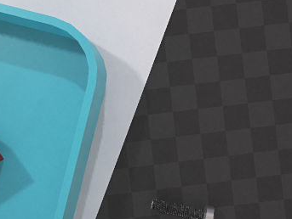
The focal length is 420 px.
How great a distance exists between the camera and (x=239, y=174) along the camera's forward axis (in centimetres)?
28.8

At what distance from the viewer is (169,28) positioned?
0.948 feet

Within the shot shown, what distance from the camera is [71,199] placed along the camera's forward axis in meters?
0.264

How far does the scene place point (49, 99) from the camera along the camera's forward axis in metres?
0.288

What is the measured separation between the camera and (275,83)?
287 mm

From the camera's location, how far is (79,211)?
29.1 cm

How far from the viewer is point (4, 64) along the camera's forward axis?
289 mm
